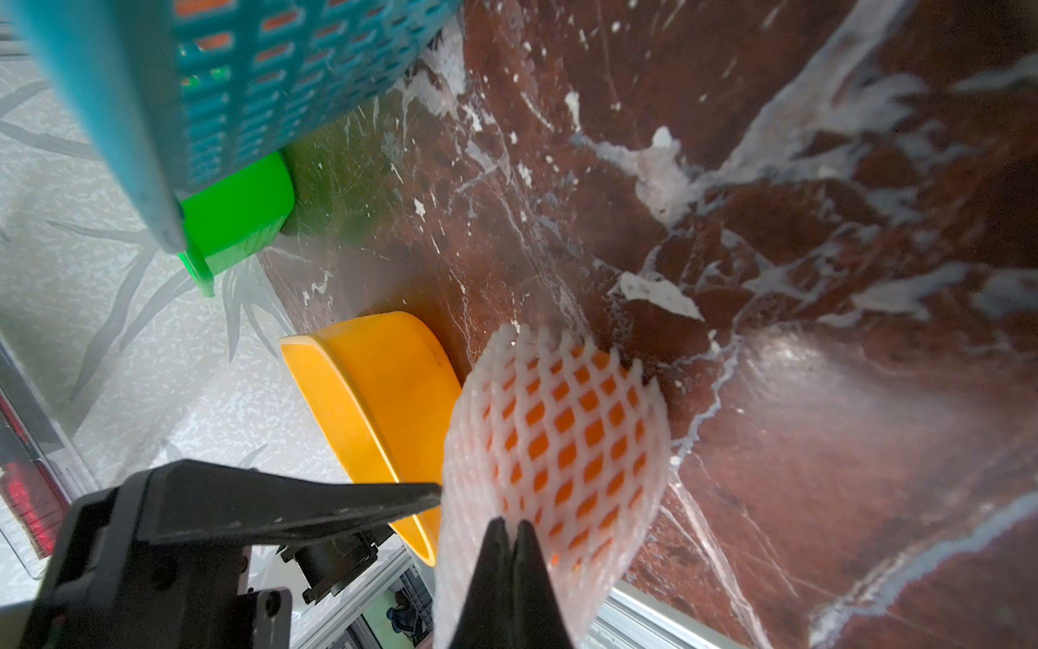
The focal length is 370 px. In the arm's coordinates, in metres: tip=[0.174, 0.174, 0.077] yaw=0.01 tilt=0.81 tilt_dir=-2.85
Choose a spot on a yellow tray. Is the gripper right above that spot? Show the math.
Yellow tray: at (373, 372)
Going straight down, the gripper lands at: (540, 500)
Error right in the picture ~ -0.125 m
Error up in the picture ~ -0.047 m, after correcting for the viewing angle (in raw pixels, the point is above the landing spot)
Picture right, in the arm's axes = (cos(yaw), sin(yaw)) = (cos(0.01), sin(0.01)) = (1.000, 0.010)
Picture up, in the arm's axes = (-sin(yaw), cos(yaw)) = (-0.010, 1.000)
Move = error right * picture right + error up * picture up = -0.125 * (1.000, 0.010) + (-0.047) * (-0.010, 1.000) = (-0.125, -0.048) m
Target = tip + move = (0.174, 0.174) + (-0.125, -0.048) = (0.049, 0.126) m
Distance to move = sqrt((-0.125)**2 + (-0.048)**2) = 0.134 m
Lined up (within 0.02 m)? 0.134 >= 0.02, so no
